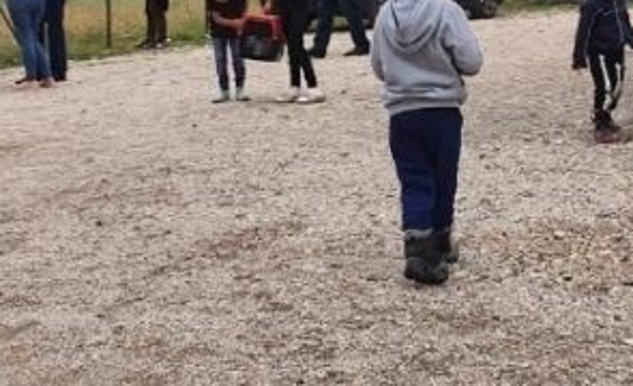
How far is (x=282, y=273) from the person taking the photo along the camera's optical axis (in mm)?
6476

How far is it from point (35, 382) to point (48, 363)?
221 millimetres

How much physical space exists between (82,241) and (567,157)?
3.13 m

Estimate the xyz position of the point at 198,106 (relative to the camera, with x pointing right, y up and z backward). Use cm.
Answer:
(-101, 75, -1247)

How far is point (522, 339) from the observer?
17.4 ft

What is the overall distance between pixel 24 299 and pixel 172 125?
506 centimetres

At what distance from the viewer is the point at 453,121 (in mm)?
6072

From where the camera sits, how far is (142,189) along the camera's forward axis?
8.64 metres

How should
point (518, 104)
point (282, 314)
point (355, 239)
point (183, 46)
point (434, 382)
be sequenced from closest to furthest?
point (434, 382)
point (282, 314)
point (355, 239)
point (518, 104)
point (183, 46)

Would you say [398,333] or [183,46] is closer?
[398,333]

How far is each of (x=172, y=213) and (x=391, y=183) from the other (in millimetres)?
1307

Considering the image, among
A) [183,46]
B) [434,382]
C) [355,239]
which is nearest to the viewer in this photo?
[434,382]

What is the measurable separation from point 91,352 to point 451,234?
1.74m

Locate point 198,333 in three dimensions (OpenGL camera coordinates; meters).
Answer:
(-0.45, -0.54, -5.62)

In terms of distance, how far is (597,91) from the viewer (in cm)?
943

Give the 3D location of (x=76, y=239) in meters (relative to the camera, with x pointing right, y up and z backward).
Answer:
(-1.22, -0.23, -7.44)

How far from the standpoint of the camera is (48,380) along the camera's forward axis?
16.9 ft

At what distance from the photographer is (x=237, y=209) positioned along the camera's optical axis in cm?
792

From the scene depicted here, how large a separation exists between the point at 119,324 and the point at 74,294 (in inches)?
23.8

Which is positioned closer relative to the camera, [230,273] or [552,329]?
[552,329]

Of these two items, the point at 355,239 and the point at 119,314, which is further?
the point at 355,239

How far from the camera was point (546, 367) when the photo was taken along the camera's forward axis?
497cm

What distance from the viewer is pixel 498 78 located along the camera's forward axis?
13156 millimetres
